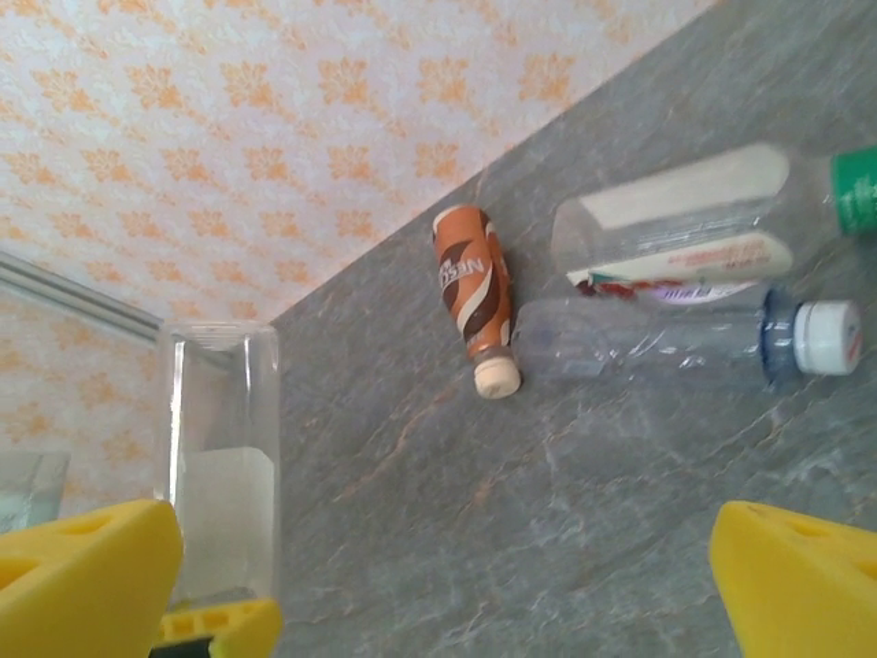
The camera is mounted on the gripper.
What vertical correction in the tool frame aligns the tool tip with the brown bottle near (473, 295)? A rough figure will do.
In the end effector's frame, the vertical correction needed to align with the brown bottle near (473, 295) is 9 cm down.
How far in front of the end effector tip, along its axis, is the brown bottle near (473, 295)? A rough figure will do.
To be level with the brown bottle near (473, 295), the gripper must still advance 31 cm.
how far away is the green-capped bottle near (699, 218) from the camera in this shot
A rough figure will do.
Relative to the camera, the green-capped bottle near (699, 218) sits at a depth of 28 cm.
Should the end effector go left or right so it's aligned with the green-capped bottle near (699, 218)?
The green-capped bottle near (699, 218) is positioned to the gripper's right.
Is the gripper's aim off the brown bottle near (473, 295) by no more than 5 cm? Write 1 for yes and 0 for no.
0
